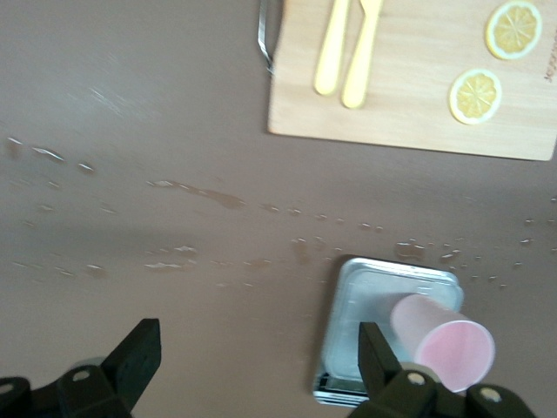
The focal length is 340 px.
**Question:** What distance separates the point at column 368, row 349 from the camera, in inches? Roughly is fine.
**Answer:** 5 in

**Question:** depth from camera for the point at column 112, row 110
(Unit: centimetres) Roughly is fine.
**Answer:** 37 cm

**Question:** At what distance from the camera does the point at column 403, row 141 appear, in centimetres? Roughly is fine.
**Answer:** 38 cm

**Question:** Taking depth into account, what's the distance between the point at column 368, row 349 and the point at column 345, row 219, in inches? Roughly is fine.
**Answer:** 11 in

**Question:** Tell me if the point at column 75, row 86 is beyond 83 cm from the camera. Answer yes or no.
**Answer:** no

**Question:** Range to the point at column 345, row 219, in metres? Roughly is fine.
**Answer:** 0.41 m

